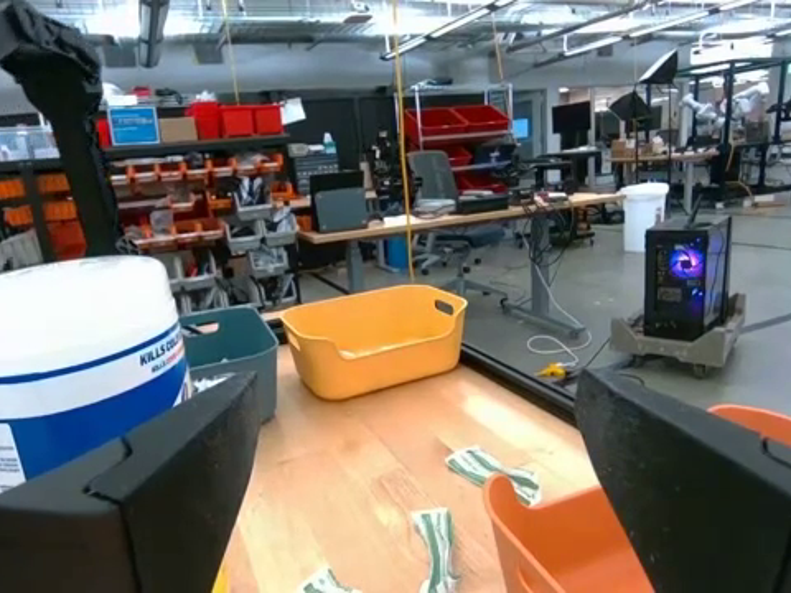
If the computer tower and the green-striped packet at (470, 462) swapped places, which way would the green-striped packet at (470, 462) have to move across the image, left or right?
Right

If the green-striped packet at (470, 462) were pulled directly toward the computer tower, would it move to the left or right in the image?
Right

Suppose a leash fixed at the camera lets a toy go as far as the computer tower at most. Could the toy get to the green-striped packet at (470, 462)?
Yes

